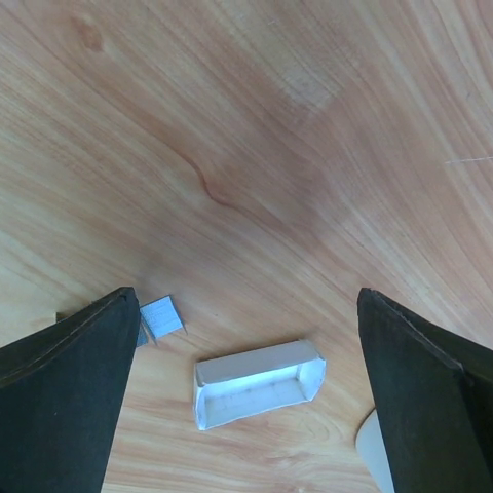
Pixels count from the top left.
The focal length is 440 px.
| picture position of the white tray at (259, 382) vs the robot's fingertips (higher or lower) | lower |
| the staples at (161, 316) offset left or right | 27 millimetres left |
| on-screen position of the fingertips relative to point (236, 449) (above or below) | above |
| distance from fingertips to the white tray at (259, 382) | 66 millimetres |
